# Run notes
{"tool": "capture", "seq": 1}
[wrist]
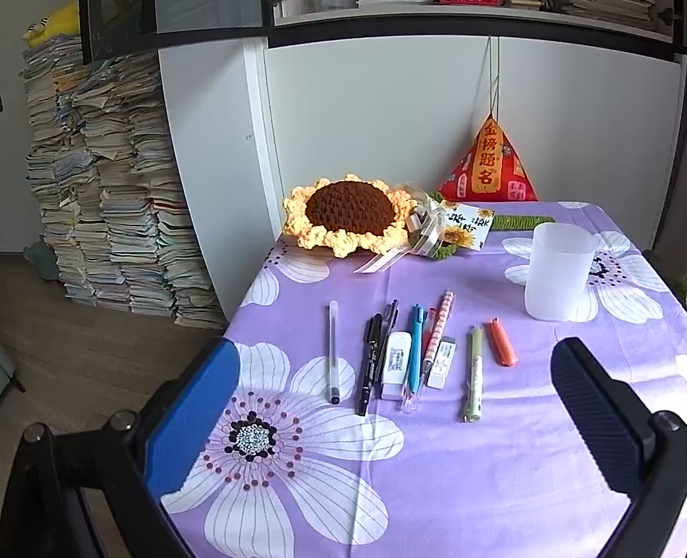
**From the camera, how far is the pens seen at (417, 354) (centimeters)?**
36

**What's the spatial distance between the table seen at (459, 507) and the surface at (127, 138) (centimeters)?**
114

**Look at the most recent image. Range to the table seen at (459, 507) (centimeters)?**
24

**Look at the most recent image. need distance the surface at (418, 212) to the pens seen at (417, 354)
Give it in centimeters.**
24

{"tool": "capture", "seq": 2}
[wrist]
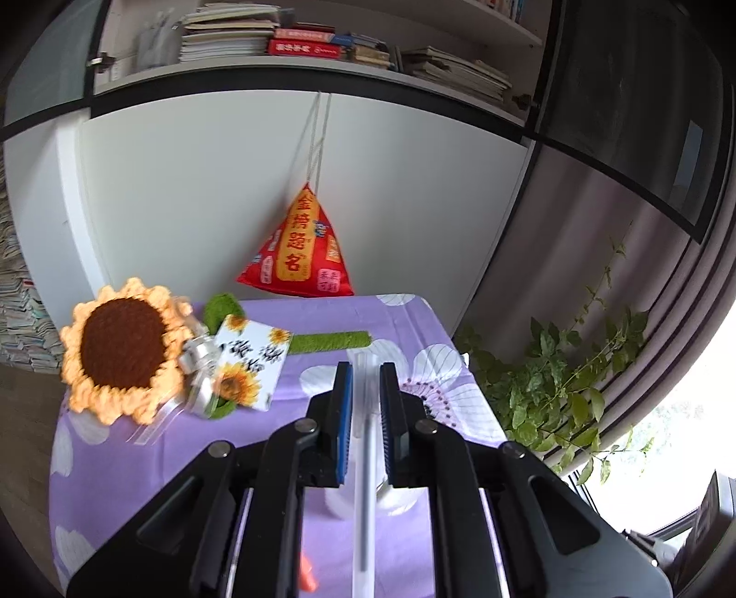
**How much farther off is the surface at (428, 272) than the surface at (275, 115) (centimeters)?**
36

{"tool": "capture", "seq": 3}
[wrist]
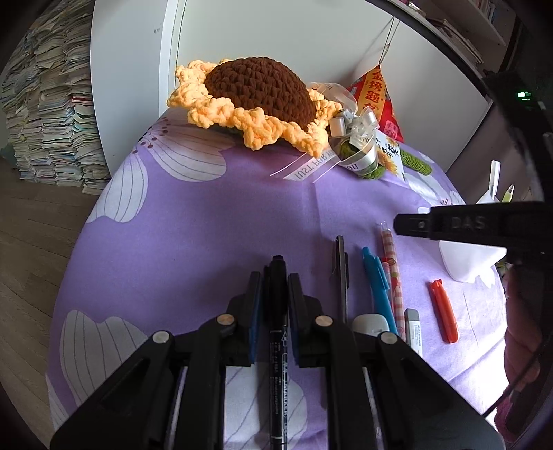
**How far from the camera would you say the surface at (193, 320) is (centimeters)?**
10

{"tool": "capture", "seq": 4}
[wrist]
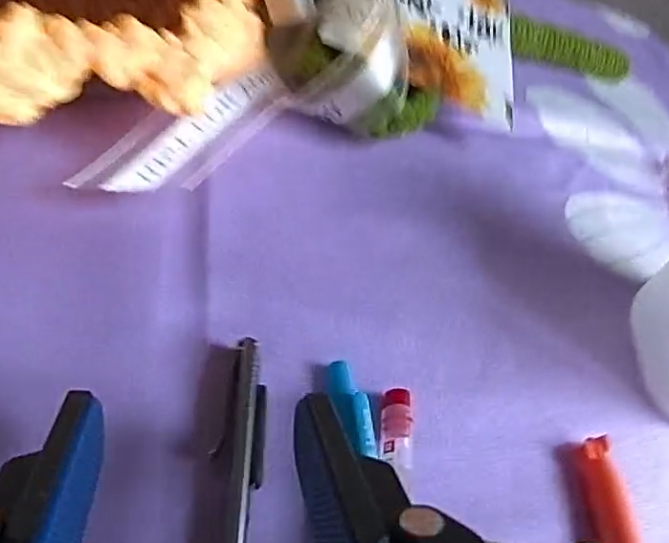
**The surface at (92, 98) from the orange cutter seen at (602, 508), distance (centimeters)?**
23

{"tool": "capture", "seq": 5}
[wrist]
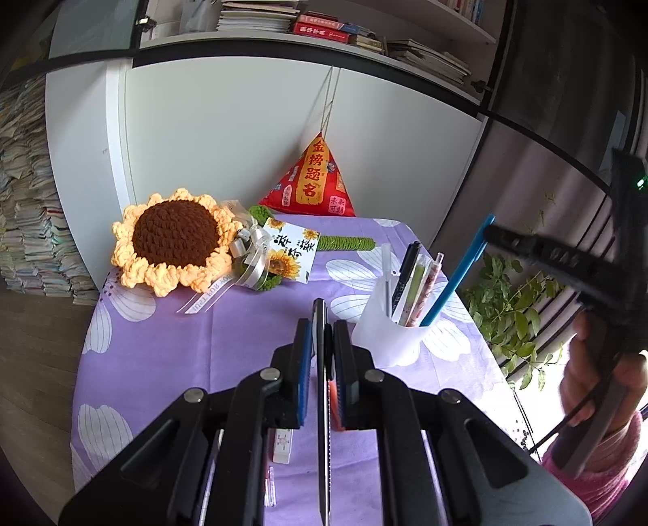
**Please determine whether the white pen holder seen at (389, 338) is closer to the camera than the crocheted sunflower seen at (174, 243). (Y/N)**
Y

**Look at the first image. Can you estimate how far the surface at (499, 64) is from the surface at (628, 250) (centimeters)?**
48

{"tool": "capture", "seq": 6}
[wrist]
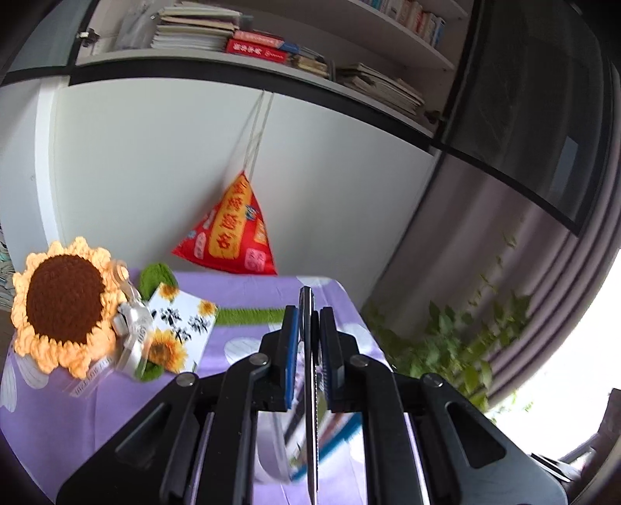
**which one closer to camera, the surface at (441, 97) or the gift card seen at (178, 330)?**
gift card seen at (178, 330)

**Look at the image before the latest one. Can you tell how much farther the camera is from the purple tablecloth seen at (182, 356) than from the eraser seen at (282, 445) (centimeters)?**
5

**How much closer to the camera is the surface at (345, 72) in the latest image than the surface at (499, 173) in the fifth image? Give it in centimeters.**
10

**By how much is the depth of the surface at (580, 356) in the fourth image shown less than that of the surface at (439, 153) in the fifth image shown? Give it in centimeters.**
47

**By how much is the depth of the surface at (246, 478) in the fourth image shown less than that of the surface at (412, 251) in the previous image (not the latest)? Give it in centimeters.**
10

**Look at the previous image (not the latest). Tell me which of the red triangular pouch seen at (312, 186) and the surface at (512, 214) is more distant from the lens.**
surface at (512, 214)

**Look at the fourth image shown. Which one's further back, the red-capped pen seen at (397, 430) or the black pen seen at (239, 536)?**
red-capped pen

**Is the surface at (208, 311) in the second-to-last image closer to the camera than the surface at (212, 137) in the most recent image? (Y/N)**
Y

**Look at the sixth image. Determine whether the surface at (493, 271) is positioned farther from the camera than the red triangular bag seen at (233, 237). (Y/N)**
Y

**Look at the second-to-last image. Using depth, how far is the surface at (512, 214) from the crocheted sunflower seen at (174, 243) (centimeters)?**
89

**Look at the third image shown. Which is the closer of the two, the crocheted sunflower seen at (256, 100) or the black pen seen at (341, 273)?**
black pen

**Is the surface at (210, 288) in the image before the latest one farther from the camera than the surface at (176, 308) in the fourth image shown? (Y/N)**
Y

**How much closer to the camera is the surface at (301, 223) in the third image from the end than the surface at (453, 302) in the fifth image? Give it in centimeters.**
19

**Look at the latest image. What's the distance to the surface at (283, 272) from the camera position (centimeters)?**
70

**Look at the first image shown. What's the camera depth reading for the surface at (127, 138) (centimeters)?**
91

